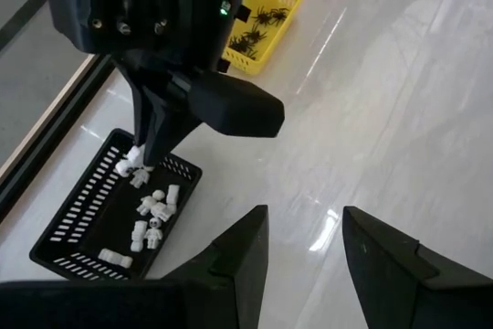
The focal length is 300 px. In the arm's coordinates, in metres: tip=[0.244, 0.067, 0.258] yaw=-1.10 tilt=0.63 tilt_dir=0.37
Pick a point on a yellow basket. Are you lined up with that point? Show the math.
Yellow basket: pixel (250, 65)
Going straight down, the gripper lands at: (273, 241)
Gap right in the image ≈ -0.033 m
Gap up in the image ≈ 0.215 m
Image right, in the arm's axes = (cos(yaw), sin(yaw)) = (cos(-1.10), sin(-1.10)) = (0.454, -0.891)
Image up, in the arm's axes = (-sin(yaw), cos(yaw)) = (0.891, 0.454)
Move = gap right × image right + gap up × image up = -0.033 × (0.454, -0.891) + 0.215 × (0.891, 0.454) = (0.177, 0.127) m
New position = tip + move = (0.244, 0.067) + (0.177, 0.127) = (0.421, 0.194) m
Distance to move = √(0.177² + 0.127²) = 0.218 m
Lined up (within 0.02 m)? 0.218 ≥ 0.02, so no
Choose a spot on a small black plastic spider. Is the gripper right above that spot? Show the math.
Small black plastic spider: pixel (254, 35)
Going straight down, the gripper lands at: (273, 241)
Gap right in the image ≈ -0.030 m
Gap up in the image ≈ 0.287 m
Image right, in the arm's axes = (cos(yaw), sin(yaw)) = (cos(-1.10), sin(-1.10)) = (0.454, -0.891)
Image up, in the arm's axes = (-sin(yaw), cos(yaw)) = (0.891, 0.454)
Move = gap right × image right + gap up × image up = -0.030 × (0.454, -0.891) + 0.287 × (0.891, 0.454) = (0.242, 0.157) m
New position = tip + move = (0.244, 0.067) + (0.242, 0.157) = (0.486, 0.224) m
Distance to move = √(0.242² + 0.157²) = 0.288 m
Lined up (within 0.02 m)? 0.288 ≥ 0.02, so no
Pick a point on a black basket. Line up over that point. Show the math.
Black basket: pixel (91, 224)
Going straight down, the gripper lands at: (273, 241)
Gap right in the image ≈ -0.215 m
Gap up in the image ≈ 0.019 m
Image right, in the arm's axes = (cos(yaw), sin(yaw)) = (cos(-1.10), sin(-1.10)) = (0.454, -0.891)
Image up, in the arm's axes = (-sin(yaw), cos(yaw)) = (0.891, 0.454)
Move = gap right × image right + gap up × image up = -0.215 × (0.454, -0.891) + 0.019 × (0.891, 0.454) = (-0.081, 0.200) m
New position = tip + move = (0.244, 0.067) + (-0.081, 0.200) = (0.163, 0.267) m
Distance to move = √((-0.081)² + 0.200²) = 0.216 m
Lined up already (within 0.02 m)? 0.216 ≥ 0.02, so no
